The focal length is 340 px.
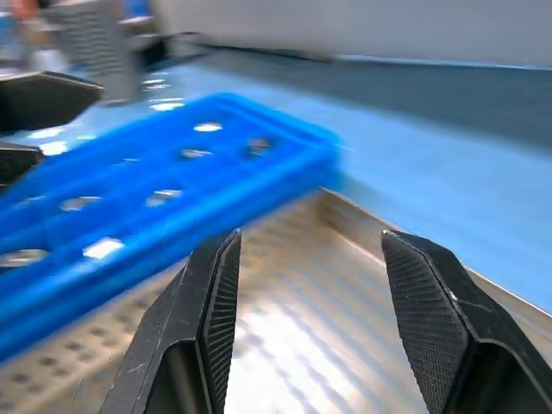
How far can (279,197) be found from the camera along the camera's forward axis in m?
0.254

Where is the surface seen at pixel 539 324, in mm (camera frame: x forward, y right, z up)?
(167, 131, -57)

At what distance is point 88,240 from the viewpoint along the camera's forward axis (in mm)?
271

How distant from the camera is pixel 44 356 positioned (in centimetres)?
19.4

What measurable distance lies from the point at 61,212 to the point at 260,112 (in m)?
0.210

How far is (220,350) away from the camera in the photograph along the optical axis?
0.231 feet

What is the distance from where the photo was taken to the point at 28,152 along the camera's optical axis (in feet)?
0.607

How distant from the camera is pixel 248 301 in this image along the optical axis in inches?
9.07

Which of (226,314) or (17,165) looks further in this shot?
(17,165)

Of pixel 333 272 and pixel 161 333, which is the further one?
pixel 333 272

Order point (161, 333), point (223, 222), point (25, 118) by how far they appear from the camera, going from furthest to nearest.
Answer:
point (223, 222) → point (25, 118) → point (161, 333)

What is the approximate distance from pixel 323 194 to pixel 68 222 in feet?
0.692

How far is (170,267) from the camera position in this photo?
0.222m

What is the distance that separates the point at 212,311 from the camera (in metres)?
0.067

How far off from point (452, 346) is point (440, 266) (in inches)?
0.68

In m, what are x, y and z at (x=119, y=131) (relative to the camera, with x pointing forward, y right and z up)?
(0.370, -0.168, 0.084)

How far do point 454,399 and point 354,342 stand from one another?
14.0 cm

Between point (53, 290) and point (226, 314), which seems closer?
point (226, 314)

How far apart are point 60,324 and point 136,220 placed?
0.090 metres

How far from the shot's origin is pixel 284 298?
0.752 ft

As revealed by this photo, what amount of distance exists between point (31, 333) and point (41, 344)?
0.011 meters

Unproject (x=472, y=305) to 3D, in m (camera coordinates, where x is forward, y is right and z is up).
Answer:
(0.065, 0.038, -0.019)

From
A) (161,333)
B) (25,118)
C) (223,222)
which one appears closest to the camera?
(161,333)
